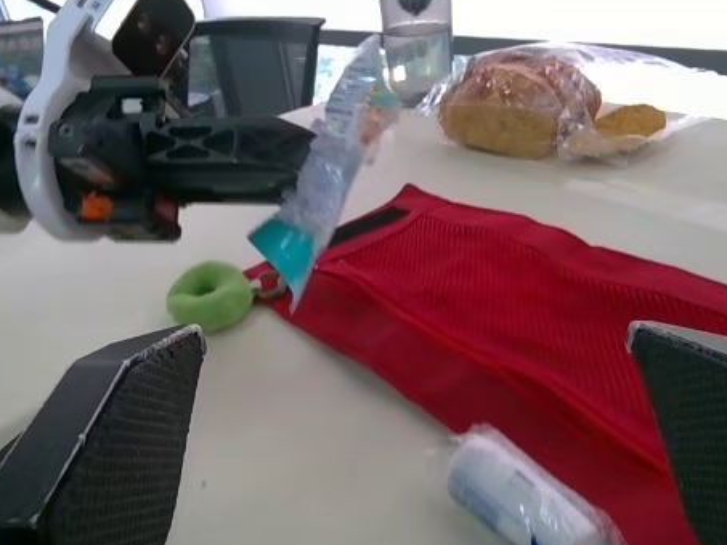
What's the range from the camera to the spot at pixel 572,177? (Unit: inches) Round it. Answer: about 21 inches
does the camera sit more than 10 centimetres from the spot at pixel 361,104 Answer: yep
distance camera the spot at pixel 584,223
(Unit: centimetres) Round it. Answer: about 47 centimetres
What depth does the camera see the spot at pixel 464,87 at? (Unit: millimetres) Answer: about 609 millimetres
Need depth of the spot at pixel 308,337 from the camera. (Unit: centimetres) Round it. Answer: about 40 centimetres
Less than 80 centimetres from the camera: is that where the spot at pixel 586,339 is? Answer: yep
